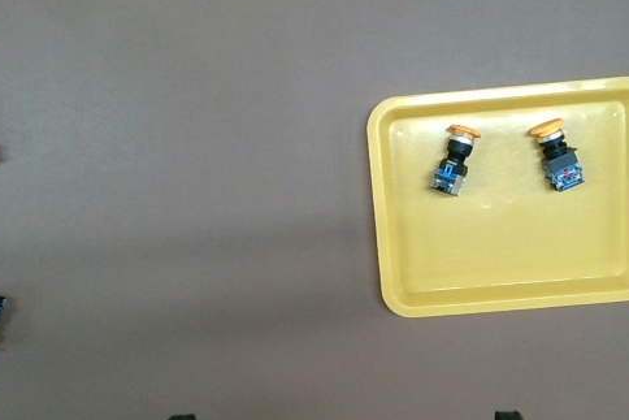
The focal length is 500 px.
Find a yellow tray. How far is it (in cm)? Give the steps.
Position in the image: (513, 243)
Opposite edges: (509, 87), (527, 307)
Span in the image = sqrt((527 - 509)^2 + (307 - 87)^2) = 221 px
Real span: about 26.1 cm
Distance from the camera = focal length * real span / span in the image = 500 * 26.1 / 221 = 59.0 cm
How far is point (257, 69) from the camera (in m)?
0.593
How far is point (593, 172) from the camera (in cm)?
60.6
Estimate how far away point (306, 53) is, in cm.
58.9
